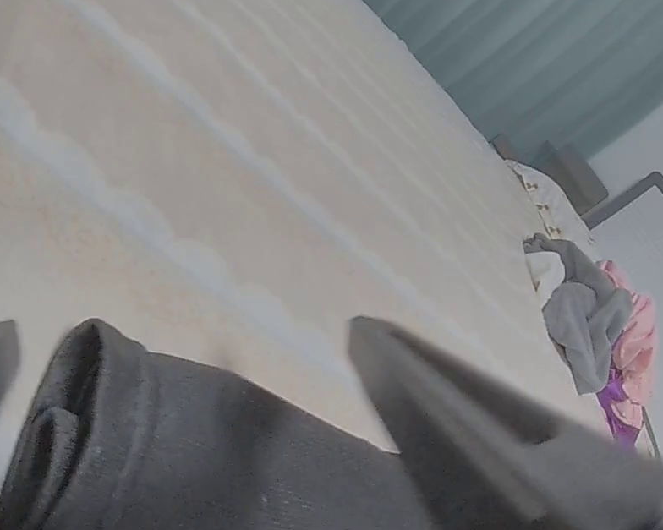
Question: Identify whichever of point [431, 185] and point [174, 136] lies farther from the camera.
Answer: point [431, 185]

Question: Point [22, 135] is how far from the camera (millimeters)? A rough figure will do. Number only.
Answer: 103

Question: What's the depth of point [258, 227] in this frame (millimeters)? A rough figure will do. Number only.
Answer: 186

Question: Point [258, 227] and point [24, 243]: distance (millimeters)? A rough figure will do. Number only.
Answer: 103

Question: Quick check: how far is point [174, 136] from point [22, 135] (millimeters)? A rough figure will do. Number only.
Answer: 69

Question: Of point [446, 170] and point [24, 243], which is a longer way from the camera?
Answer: point [446, 170]

